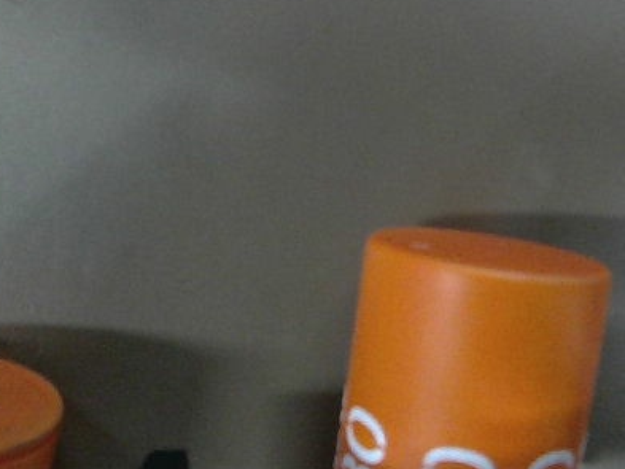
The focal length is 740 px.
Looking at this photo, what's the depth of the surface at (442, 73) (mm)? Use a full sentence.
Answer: From the lens, the surface at (442, 73) is about 155 mm away.
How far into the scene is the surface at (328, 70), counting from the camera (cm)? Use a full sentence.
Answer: From where the picture was taken, the surface at (328, 70) is about 15.5 cm away.
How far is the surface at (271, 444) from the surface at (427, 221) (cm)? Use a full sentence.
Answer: The actual distance between the surface at (271, 444) and the surface at (427, 221) is close to 6.0 cm.
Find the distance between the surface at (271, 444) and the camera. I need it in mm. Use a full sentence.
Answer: Looking through the camera, the surface at (271, 444) is about 168 mm away.
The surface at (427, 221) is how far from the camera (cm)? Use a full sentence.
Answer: In camera coordinates, the surface at (427, 221) has a depth of 16.0 cm.
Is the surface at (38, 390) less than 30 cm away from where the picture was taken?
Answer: Yes.
